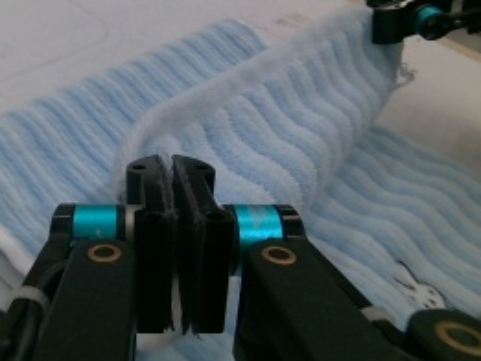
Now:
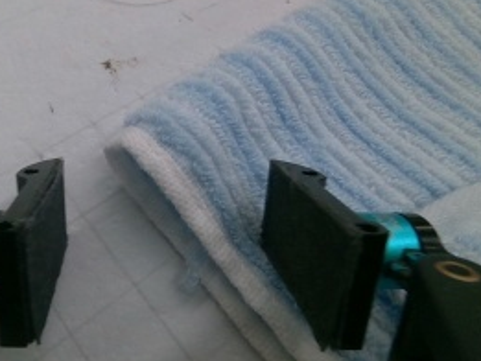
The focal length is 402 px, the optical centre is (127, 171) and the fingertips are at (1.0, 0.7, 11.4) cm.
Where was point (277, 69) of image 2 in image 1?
[35, 118]
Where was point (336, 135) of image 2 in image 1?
[76, 155]
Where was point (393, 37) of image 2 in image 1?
[124, 101]
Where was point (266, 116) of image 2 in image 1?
[26, 143]
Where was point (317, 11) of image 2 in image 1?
[73, 87]
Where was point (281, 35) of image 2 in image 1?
[44, 101]
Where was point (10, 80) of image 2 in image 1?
out of view
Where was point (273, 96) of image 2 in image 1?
[32, 132]
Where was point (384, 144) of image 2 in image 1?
[105, 161]
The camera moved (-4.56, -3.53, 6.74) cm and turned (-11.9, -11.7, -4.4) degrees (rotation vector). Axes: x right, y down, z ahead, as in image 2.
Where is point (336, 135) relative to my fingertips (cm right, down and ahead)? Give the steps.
Same point in image 1: (76, 155)
Lens distortion: small
With the camera's turn undone = (76, 155) rotated by (11.9, 11.7, 4.4) degrees = (163, 69)
Disparity in x = 163 - 336 = -173 px
Pixels from centre = 163 - 127 = 36 px
Depth = (focal length × move right - pixels from centre × move ahead) / disparity = (402 × (-4.56) - 36 × 6.74) / (-173) = (-1833.12 - 242.64) / (-173) = -2075.76 / (-173) = 12.0 cm
Right of the camera = (x - centre x) × depth / focal length = (336 - 127) × 12.0 / 402 = 6.2 cm
Down from the camera = (y - centre y) × depth / focal length = (135 - 171) × 12.0 / 402 = -1.1 cm
Offset = (right, down, depth) - fingertips = (6.2, -1.1, 12.0) - (1.0, 0.7, 11.4) = (5.2, -1.8, 0.6) cm
Would closing now pinch that exact spot? no
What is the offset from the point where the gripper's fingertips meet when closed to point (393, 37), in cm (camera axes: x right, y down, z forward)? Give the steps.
Same point in image 1: (124, 101)
Lens distortion: small
With the camera's turn undone = (124, 101) rotated by (11.9, 11.7, 4.4) degrees = (219, 11)
Disparity in x = 219 - 393 = -174 px
Pixels from centre = 219 - 127 = 92 px
Depth = (focal length × move right - pixels from centre × move ahead) / disparity = (402 × (-4.56) - 92 × 6.74) / (-174) = (-1833.12 - 620.08) / (-174) = -2453.2 / (-174) = 14.1 cm
Right of the camera ≈ 9.5 cm
Down from the camera ≈ -4.8 cm
Offset = (right, down, depth) - fingertips = (9.5, -4.8, 14.1) - (1.0, 0.7, 11.4) = (8.5, -5.5, 2.7) cm
Would closing now pinch that exact spot? no
